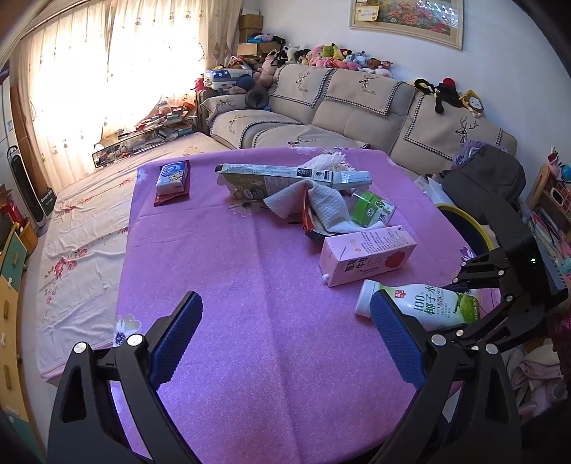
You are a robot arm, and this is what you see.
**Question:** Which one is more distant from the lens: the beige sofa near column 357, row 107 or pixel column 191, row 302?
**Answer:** The beige sofa near column 357, row 107

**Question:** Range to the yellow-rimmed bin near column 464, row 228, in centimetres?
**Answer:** Roughly 49.5 centimetres

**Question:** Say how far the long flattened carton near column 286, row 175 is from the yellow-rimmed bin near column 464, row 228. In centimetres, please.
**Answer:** Roughly 58.2 centimetres

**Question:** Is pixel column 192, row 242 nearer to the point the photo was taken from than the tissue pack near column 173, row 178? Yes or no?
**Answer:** Yes

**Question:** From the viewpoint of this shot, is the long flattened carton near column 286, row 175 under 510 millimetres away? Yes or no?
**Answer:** Yes

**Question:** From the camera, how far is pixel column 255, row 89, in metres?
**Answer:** Roughly 1.832 metres

